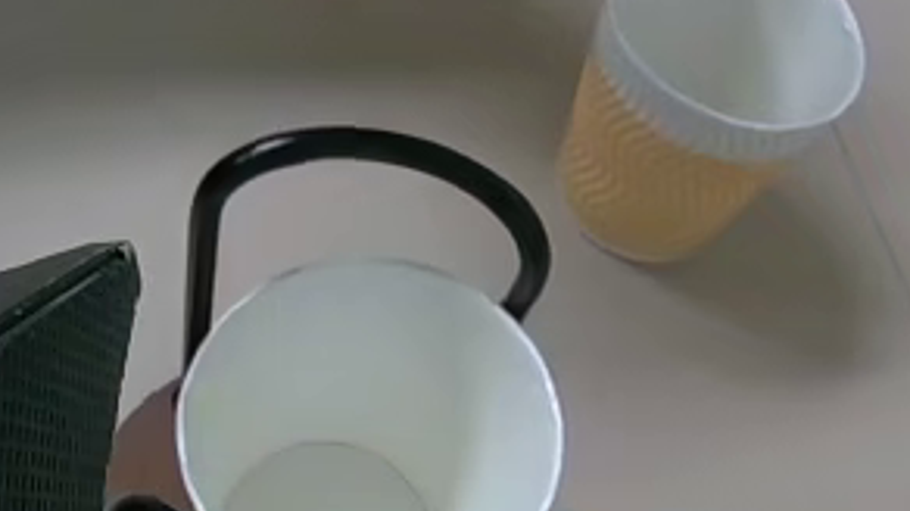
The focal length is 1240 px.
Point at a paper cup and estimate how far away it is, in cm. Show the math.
Location: (727, 45)
Opposite edges: (609, 4), (775, 173)
Span in pixels = sqrt((775 - 609)**2 + (173 - 4)**2) = 237 px
Physical span ~ 6.5 cm
Depth = focal length * physical span / span in pixels = 1240 * 6.5 / 237 = 34.0 cm
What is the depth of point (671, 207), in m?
0.352
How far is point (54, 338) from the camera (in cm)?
8.4
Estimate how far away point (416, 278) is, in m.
0.250
